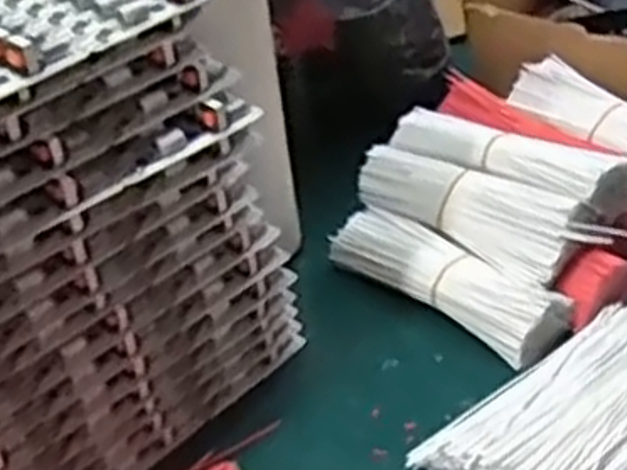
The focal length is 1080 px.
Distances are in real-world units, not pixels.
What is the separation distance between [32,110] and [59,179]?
2.8 centimetres

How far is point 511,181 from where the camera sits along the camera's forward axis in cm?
60.2

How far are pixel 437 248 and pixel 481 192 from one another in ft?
0.14

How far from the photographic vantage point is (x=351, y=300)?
25.07 inches

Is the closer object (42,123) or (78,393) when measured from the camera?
(42,123)

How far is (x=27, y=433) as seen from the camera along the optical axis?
1.582ft

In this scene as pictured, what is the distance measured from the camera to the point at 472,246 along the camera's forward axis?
614 millimetres

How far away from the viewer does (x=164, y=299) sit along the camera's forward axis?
20.25 inches

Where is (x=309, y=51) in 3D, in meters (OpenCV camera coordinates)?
(-0.002, -0.121, 0.713)

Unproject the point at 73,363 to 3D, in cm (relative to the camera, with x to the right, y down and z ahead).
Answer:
(-10.5, 5.6, 48.9)

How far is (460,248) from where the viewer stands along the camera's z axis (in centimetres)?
61.8

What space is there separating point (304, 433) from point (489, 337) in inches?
4.46

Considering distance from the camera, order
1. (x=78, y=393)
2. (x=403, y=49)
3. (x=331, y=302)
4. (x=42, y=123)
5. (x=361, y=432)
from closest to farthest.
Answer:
1. (x=42, y=123)
2. (x=78, y=393)
3. (x=361, y=432)
4. (x=331, y=302)
5. (x=403, y=49)

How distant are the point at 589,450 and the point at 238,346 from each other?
187 millimetres

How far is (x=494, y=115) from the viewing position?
0.68 m

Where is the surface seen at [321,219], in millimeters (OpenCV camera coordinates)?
(6, -11, 765)

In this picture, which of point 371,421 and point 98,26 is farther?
point 371,421

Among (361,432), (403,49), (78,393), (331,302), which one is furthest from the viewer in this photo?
(403,49)

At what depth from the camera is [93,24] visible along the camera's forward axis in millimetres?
439

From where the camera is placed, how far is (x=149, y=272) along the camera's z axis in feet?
1.65

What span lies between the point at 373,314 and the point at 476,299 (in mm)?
68

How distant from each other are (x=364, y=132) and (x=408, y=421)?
0.27m

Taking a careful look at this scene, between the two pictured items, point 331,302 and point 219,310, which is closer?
point 219,310
